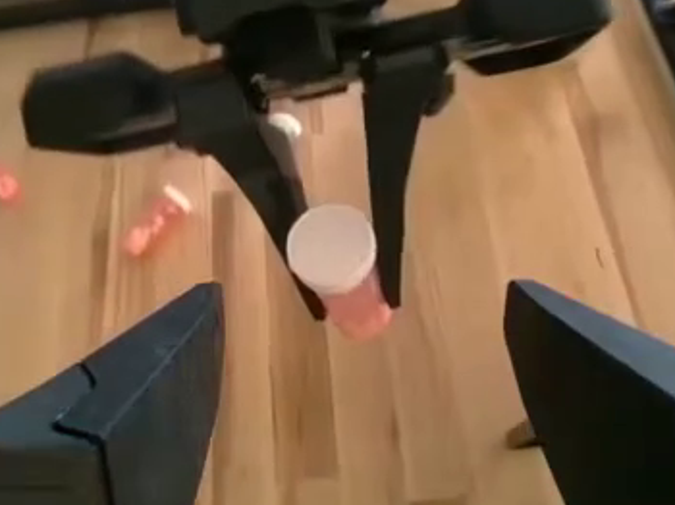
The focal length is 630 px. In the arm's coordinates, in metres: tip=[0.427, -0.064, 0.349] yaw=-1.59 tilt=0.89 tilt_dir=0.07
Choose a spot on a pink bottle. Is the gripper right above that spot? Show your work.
Pink bottle: at (330, 243)
Going straight down, the gripper lands at: (388, 495)
Offset right in the image ≈ -0.013 m
Offset up in the image ≈ 0.042 m
Image right, in the arm's axes = (cos(yaw), sin(yaw)) = (cos(-1.59), sin(-1.59)) = (-0.019, -1.000)
Image up, in the arm's axes = (-sin(yaw), cos(yaw)) = (1.000, -0.019)
Move = offset right × image right + offset up × image up = -0.013 × (-0.019, -1.000) + 0.042 × (1.000, -0.019) = (0.042, 0.012) m
New position = tip + move = (0.427, -0.064) + (0.042, 0.012) = (0.469, -0.052) m
Distance to move = √(0.042² + 0.012²) = 0.044 m
Lined up (within 0.02 m)? 0.044 ≥ 0.02, so no
